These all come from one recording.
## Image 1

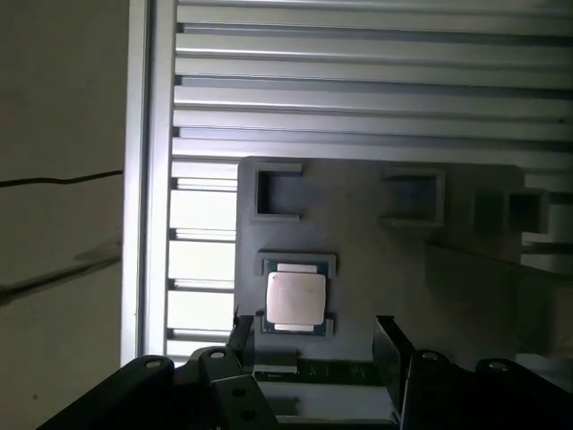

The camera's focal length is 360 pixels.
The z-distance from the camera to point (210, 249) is 27.7 centimeters.
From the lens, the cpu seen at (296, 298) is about 25.5 centimeters away.
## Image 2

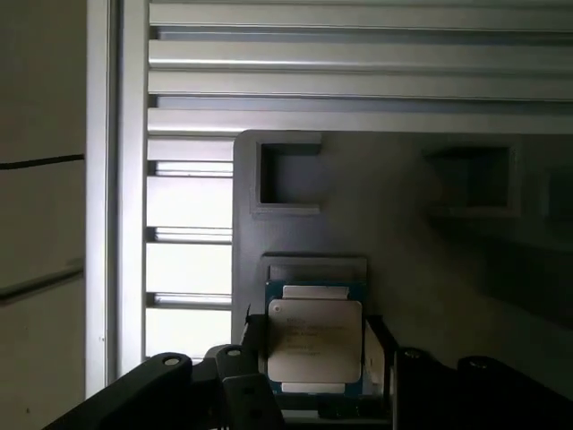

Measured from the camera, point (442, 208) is 19.3 centimeters away.
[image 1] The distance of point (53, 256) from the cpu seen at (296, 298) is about 114.5 centimeters.
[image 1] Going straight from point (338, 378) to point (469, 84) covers 24.2 centimeters.
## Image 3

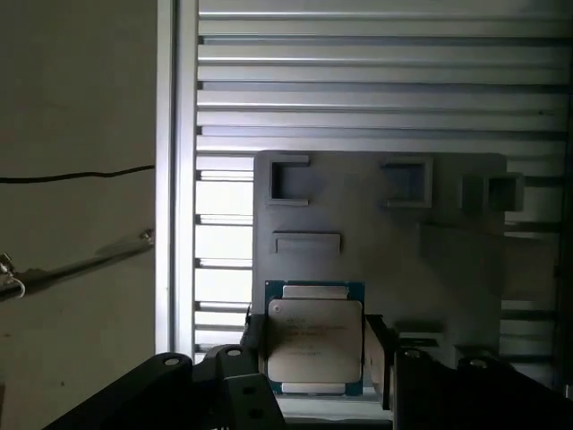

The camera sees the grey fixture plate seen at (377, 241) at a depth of 30.8 centimeters.
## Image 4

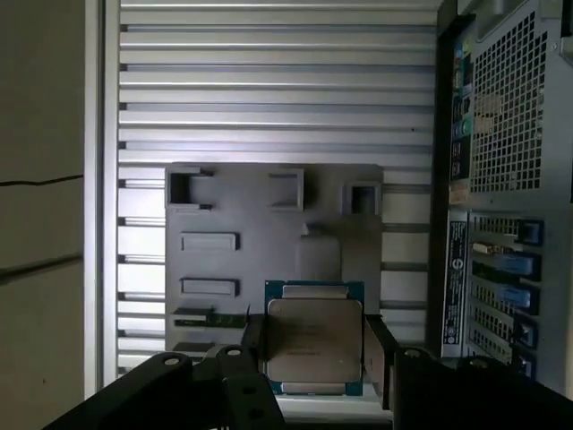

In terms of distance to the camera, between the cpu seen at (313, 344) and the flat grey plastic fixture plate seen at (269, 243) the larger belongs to the flat grey plastic fixture plate.
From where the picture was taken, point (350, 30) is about 35.3 centimeters away.
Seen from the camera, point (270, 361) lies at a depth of 15.9 centimeters.
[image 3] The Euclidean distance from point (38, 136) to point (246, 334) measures 135.3 centimeters.
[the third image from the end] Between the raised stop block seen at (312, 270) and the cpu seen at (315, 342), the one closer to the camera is the cpu.
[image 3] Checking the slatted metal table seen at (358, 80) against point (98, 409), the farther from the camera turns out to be the slatted metal table seen at (358, 80).
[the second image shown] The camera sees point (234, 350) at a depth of 12.0 centimeters.
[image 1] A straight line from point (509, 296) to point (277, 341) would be 16.5 centimeters long.
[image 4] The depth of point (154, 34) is 36.2 centimeters.
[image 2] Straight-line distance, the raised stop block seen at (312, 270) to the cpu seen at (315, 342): 4.4 centimeters.
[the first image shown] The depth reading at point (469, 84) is 27.0 centimeters.
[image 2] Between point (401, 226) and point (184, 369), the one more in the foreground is point (184, 369).
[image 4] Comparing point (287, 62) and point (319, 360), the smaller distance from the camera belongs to point (319, 360).
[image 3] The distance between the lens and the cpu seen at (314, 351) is 15.7 centimeters.
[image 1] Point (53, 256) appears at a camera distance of 111.6 centimeters.
